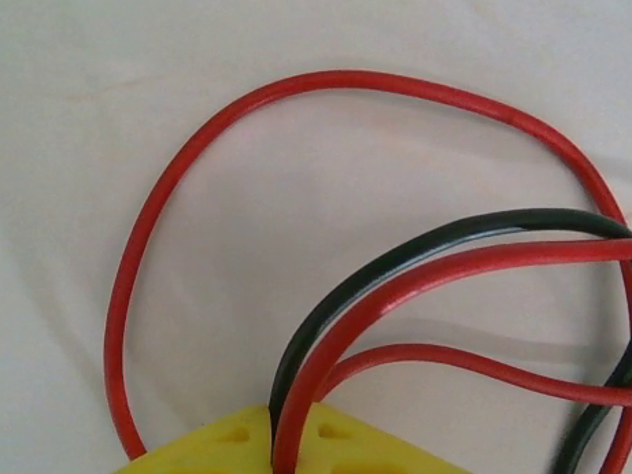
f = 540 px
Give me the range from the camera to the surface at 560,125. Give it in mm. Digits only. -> 108
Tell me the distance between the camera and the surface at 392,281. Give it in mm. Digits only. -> 80
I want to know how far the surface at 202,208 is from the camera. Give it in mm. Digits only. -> 99
